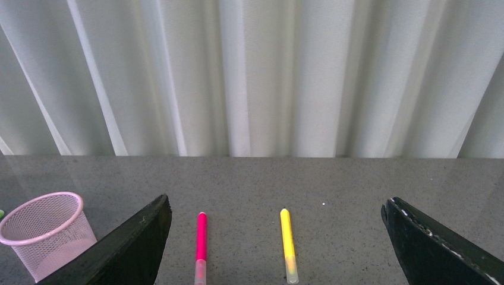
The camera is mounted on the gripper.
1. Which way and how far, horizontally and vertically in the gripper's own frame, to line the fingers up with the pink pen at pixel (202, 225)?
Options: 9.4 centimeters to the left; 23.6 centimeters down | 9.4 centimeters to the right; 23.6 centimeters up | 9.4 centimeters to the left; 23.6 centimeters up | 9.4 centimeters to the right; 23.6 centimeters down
9.4 centimeters to the left; 23.6 centimeters down
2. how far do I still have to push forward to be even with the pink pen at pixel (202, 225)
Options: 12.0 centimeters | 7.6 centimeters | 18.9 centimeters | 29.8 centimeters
18.9 centimeters
